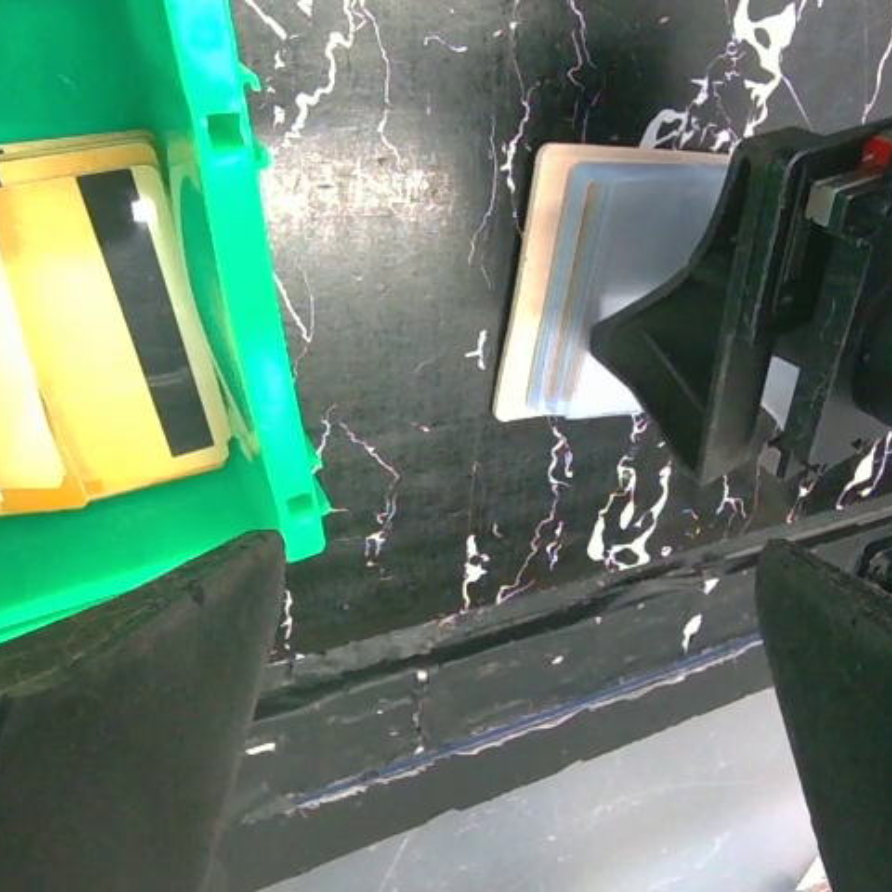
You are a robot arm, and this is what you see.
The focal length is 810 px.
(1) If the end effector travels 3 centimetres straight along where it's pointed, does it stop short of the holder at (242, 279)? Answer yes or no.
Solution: yes
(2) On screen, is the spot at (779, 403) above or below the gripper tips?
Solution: above
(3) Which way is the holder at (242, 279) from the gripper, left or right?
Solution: left
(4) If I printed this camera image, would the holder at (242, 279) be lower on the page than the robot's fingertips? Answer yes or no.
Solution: no
